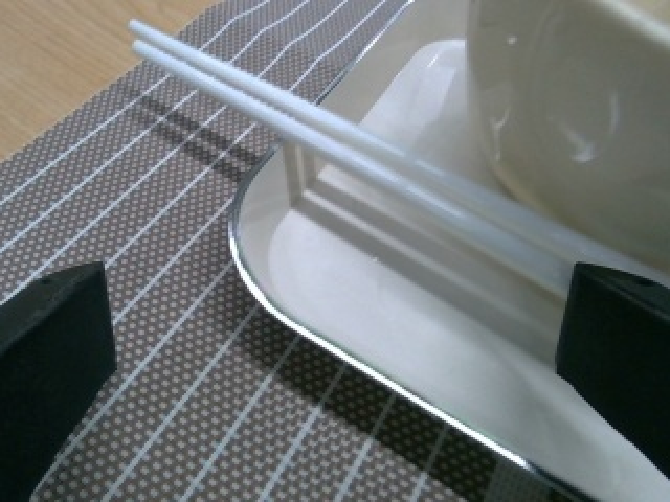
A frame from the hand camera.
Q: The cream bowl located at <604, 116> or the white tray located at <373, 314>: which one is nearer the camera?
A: the cream bowl
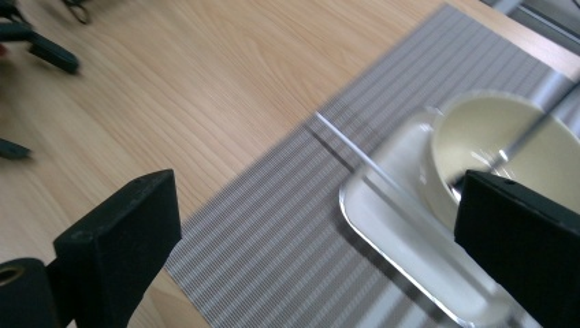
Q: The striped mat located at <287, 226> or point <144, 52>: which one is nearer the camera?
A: the striped mat located at <287, 226>
